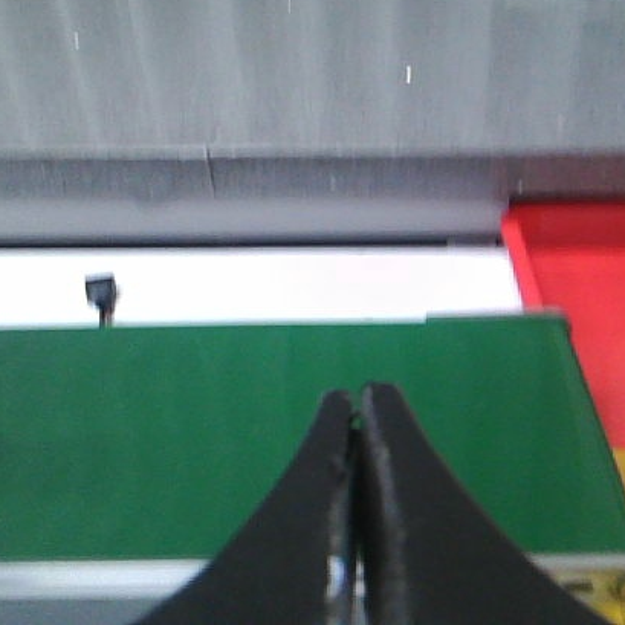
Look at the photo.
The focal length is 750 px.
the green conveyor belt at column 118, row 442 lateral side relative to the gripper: left
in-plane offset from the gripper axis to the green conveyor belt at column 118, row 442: left by 11.3 cm, down by 13.6 cm
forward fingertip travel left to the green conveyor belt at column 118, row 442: 19.2 cm
